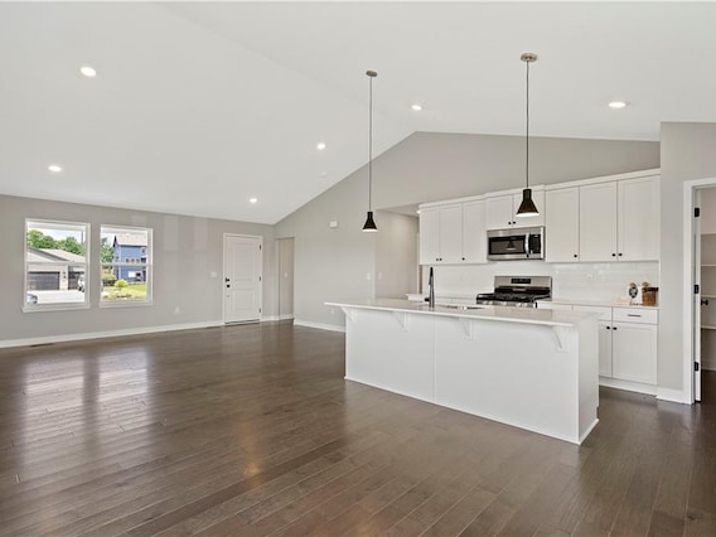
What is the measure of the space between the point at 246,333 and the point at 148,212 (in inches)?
121

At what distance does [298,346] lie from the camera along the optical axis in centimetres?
652

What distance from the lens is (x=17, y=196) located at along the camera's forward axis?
21.0 ft

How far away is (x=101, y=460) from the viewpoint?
2605 millimetres

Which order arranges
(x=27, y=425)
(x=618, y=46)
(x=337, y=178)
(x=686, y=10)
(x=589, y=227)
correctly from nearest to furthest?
(x=686, y=10), (x=618, y=46), (x=27, y=425), (x=589, y=227), (x=337, y=178)

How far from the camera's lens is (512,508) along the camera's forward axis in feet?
6.82

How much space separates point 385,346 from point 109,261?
5986 mm

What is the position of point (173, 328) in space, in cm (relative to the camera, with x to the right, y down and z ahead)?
(-382, 124, 819)

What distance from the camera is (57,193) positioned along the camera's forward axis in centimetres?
653

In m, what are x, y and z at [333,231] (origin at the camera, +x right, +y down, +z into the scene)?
(-0.52, -0.79, 8.38)

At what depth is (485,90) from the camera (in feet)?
11.8

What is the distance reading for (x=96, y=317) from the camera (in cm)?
721

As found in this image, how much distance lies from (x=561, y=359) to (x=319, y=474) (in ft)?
6.34

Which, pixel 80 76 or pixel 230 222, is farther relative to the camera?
pixel 230 222

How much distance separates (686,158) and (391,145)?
445cm

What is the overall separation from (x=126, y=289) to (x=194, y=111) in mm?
4288

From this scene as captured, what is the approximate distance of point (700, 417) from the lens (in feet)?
11.0

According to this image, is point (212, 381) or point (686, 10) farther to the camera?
point (212, 381)

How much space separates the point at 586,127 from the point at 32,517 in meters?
5.43

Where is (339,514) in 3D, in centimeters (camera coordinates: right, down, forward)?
(-9, 126, 203)

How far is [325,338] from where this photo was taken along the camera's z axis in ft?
23.7

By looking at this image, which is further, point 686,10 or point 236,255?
point 236,255

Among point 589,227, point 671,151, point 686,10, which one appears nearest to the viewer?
point 686,10
